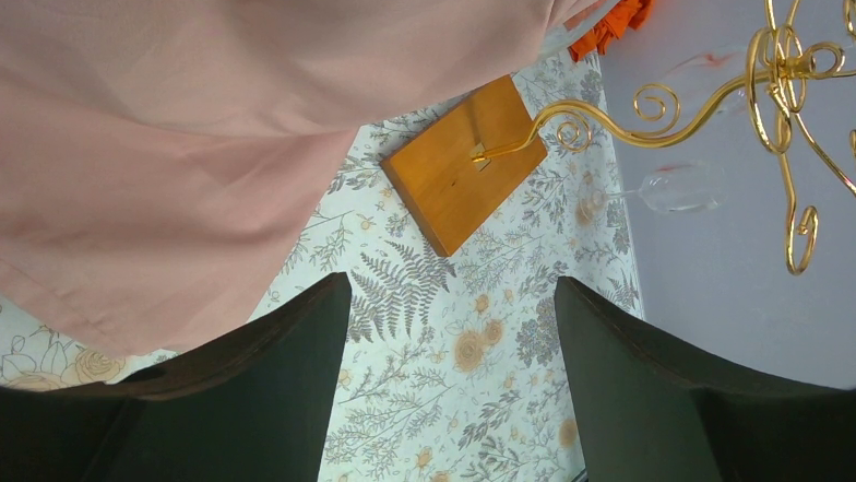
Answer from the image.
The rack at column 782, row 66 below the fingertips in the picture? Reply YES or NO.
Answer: NO.
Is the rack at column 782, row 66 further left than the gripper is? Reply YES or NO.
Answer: NO.
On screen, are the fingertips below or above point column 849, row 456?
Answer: Above.
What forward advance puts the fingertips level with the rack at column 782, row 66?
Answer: 184 millimetres forward.
